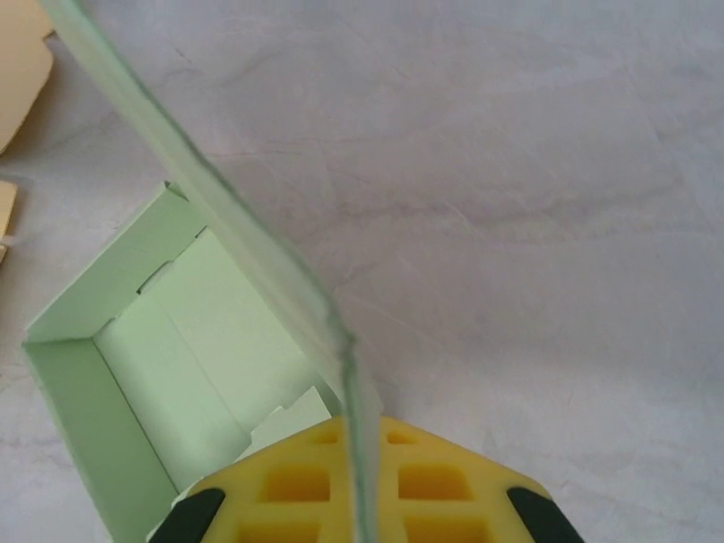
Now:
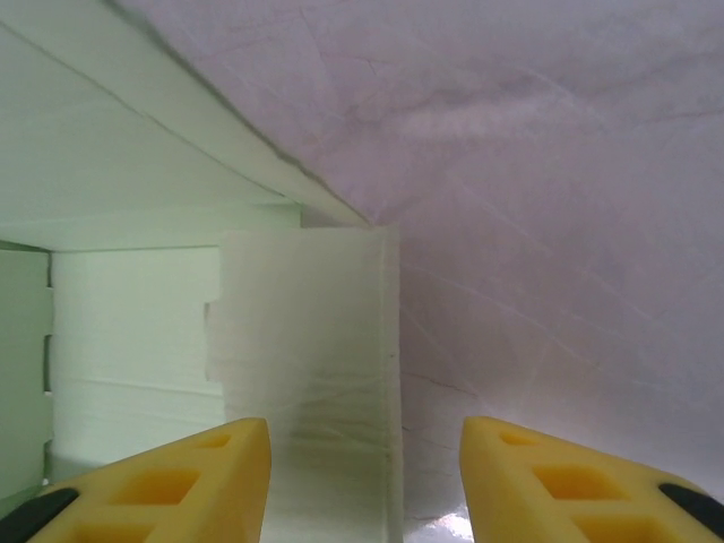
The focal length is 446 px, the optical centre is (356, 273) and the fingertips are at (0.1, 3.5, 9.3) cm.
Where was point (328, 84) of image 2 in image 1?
[330, 187]
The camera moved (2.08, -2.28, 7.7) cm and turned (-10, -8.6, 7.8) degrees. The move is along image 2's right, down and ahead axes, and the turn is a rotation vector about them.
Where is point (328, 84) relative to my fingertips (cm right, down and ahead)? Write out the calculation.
Same point in image 1: (330, 187)
Lens distortion: small
Corrected for the turn = (330, 187) rotated by (10, 8.6, -7.8) degrees = (380, 103)
Disparity in x = 380 - 328 = 52 px
Pixels from centre = 380 - 356 = 24 px
Depth = (focal length · move right - pixels from centre · move ahead) / disparity = (446 · 2.08 - 24 · 7.7) / 52 = (927.68 - 184.8) / 52 = 742.88 / 52 = 14.3 cm
Right of the camera = (x - centre x) · depth / focal length = (328 - 356) · 14.3 / 446 = -0.9 cm
Down from the camera = (y - centre y) · depth / focal length = (84 - 273) · 14.3 / 446 = -6.1 cm
From the fingertips = (right, down, depth) - fingertips = (-0.9, -6.1, 14.3) - (0.1, 3.5, 9.3) = (-1.0, -9.6, 5.0) cm
Between the fingers? no
